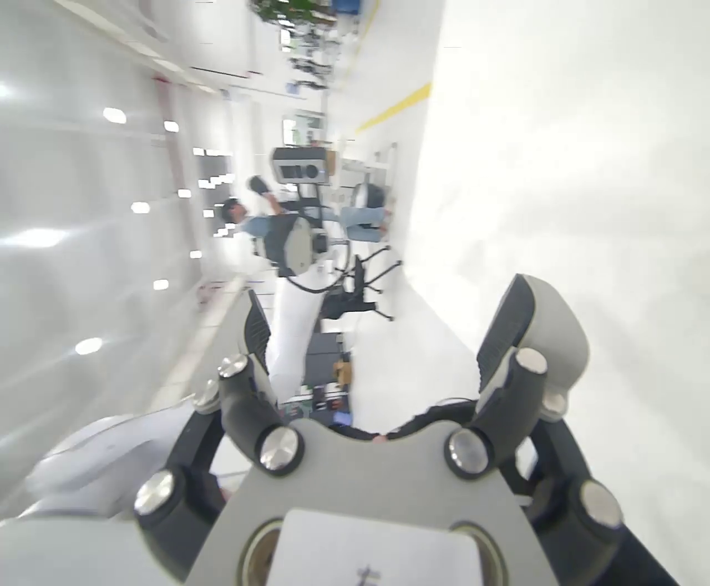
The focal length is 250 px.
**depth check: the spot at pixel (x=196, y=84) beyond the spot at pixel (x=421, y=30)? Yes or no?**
yes

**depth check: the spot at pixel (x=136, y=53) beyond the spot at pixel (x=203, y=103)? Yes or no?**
no

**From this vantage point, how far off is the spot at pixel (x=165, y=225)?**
5.11 m or so.

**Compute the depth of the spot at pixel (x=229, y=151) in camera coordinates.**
About 5.67 m from the camera.

